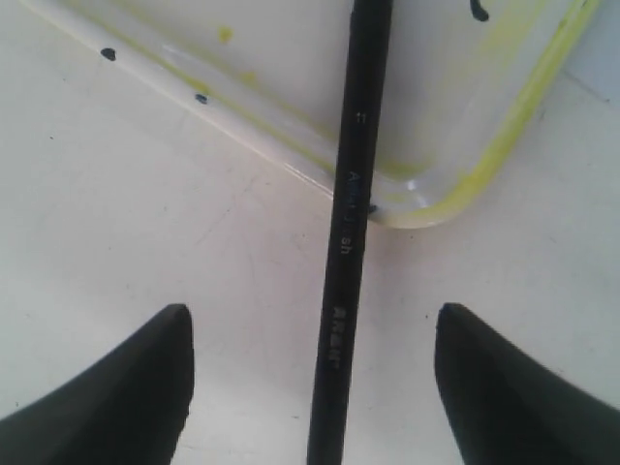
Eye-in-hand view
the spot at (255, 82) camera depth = 16.9 centimeters
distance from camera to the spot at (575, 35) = 16.4 centimeters
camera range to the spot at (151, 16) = 17.3 centimeters
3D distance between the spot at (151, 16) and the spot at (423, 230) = 12.3 centimeters
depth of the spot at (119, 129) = 17.0 centimeters
